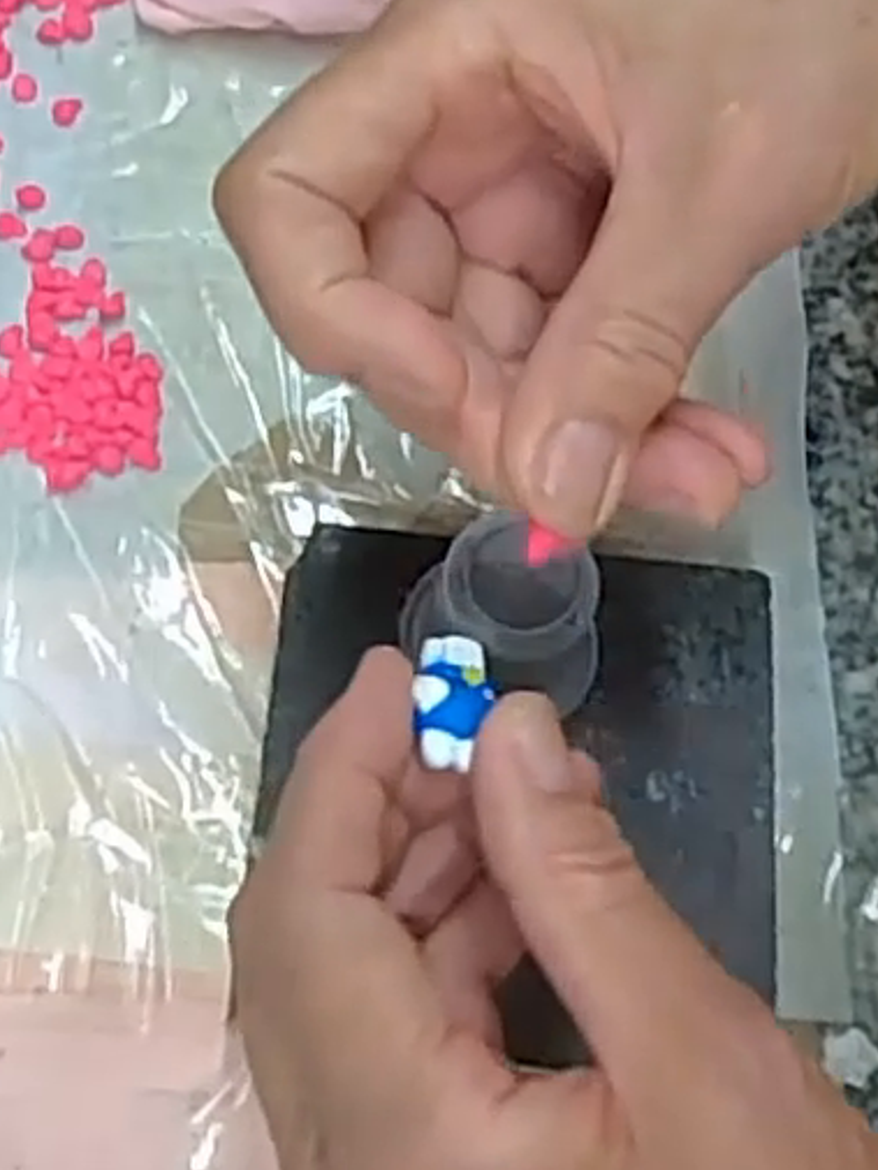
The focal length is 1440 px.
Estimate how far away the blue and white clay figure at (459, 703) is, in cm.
21.9
